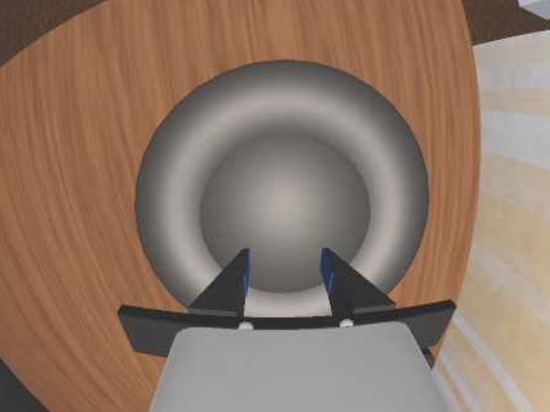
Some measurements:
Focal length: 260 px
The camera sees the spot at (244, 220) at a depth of 199 mm.
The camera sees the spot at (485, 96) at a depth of 425 mm.
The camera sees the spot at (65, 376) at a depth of 291 mm.
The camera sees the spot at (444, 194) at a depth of 204 mm.
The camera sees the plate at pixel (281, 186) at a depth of 191 mm.
